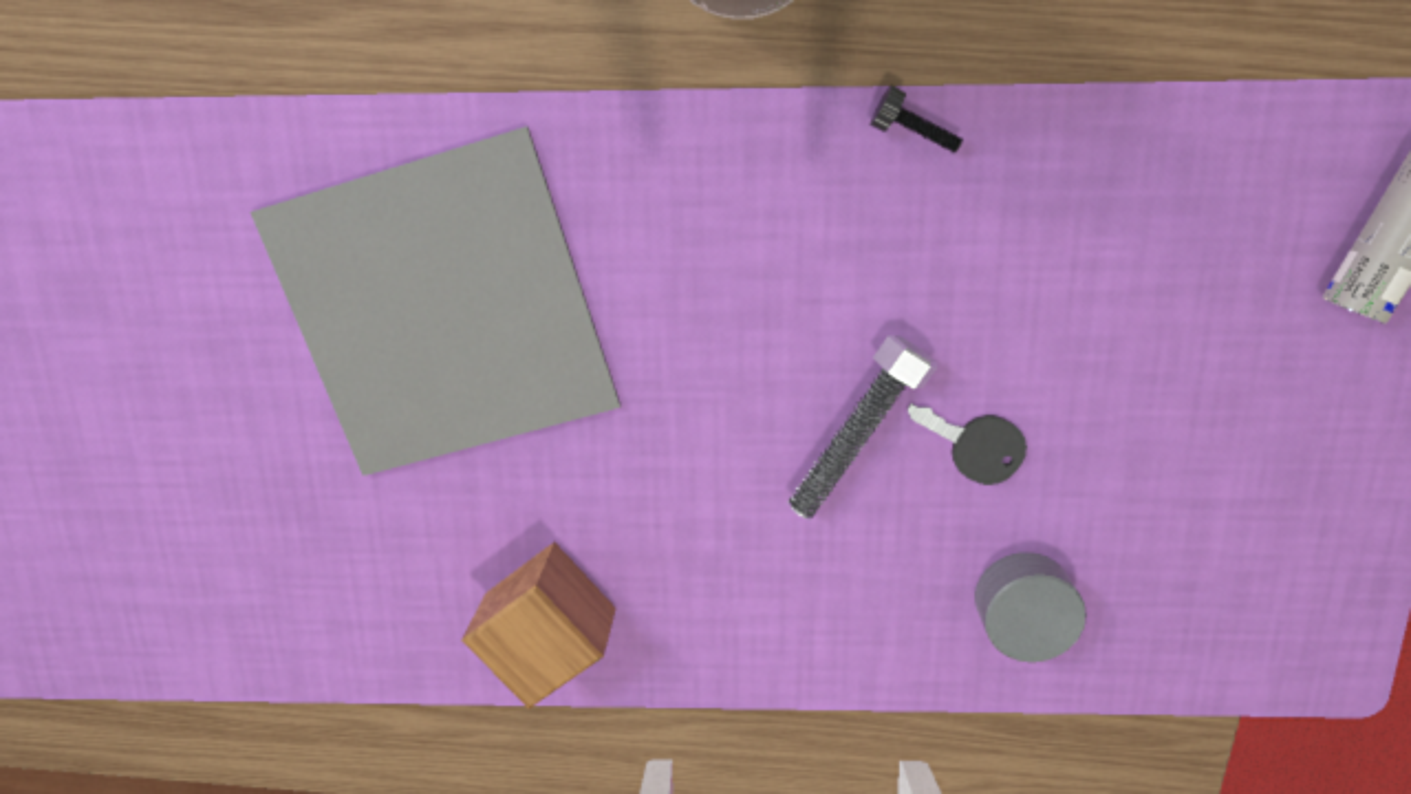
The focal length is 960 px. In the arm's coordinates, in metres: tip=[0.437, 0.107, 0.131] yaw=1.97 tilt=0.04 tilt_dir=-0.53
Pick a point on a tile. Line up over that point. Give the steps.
Tile: pixel (439, 303)
Going straight down, the gripper lands at: (765, 389)
Gap right in the image ~ -0.120 m
Gap up in the image ~ 0.033 m
Image right, in the arm's axes = (cos(yaw), sin(yaw)) = (cos(1.97), sin(1.97)) = (-0.389, 0.921)
Image up, in the arm's axes = (-sin(yaw), cos(yaw)) = (-0.921, -0.389)
Move = gap right * image right + gap up * image up = -0.120 * (-0.389, 0.921) + 0.033 * (-0.921, -0.389) = (0.016, -0.123) m
Goal = tip + move = (0.437, 0.107) + (0.016, -0.123) = (0.453, -0.016) m
Distance to move = sqrt(0.016**2 + (-0.123)**2) = 0.124 m
Lined up to begin with (within 0.02 m)? 0.124 >= 0.02, so no
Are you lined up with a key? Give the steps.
Key: pixel (979, 444)
Going straight down, the gripper lands at: (765, 389)
Gap right in the image ~ 0.080 m
Gap up in the image ~ -0.020 m
Image right, in the arm's axes = (cos(yaw), sin(yaw)) = (cos(1.97), sin(1.97)) = (-0.389, 0.921)
Image up, in the arm's axes = (-sin(yaw), cos(yaw)) = (-0.921, -0.389)
Move = gap right * image right + gap up * image up = 0.080 * (-0.389, 0.921) + (-0.020) * (-0.921, -0.389) = (-0.013, 0.081) m
Goal = tip + move = (0.437, 0.107) + (-0.013, 0.081) = (0.424, 0.188) m
Distance to move = sqrt((-0.013)**2 + 0.081**2) = 0.082 m
Lined up (within 0.02 m)? 0.082 >= 0.02, so no
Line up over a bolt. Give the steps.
Bolt: pixel (863, 420)
Going straight down, the gripper lands at: (765, 389)
Gap right in the image ~ 0.035 m
Gap up in the image ~ -0.007 m
Image right, in the arm's axes = (cos(yaw), sin(yaw)) = (cos(1.97), sin(1.97)) = (-0.389, 0.921)
Image up, in the arm's axes = (-sin(yaw), cos(yaw)) = (-0.921, -0.389)
Move = gap right * image right + gap up * image up = 0.035 * (-0.389, 0.921) + (-0.007) * (-0.921, -0.389) = (-0.007, 0.035) m
Goal = tip + move = (0.437, 0.107) + (-0.007, 0.035) = (0.430, 0.142) m
Distance to move = sqrt((-0.007)**2 + 0.035**2) = 0.036 m
Lined up to begin with (within 0.02 m)? 0.036 >= 0.02, so no
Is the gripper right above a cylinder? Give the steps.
Cylinder: pixel (1030, 607)
Going straight down, the gripper lands at: (765, 389)
Gap right in the image ~ 0.100 m
Gap up in the image ~ -0.079 m
Image right, in the arm's axes = (cos(yaw), sin(yaw)) = (cos(1.97), sin(1.97)) = (-0.389, 0.921)
Image up, in the arm's axes = (-sin(yaw), cos(yaw)) = (-0.921, -0.389)
Move = gap right * image right + gap up * image up = 0.100 * (-0.389, 0.921) + (-0.079) * (-0.921, -0.389) = (0.034, 0.123) m
Goal = tip + move = (0.437, 0.107) + (0.034, 0.123) = (0.471, 0.230) m
Distance to move = sqrt(0.034**2 + 0.123**2) = 0.128 m
Lined up (within 0.02 m)? 0.128 >= 0.02, so no
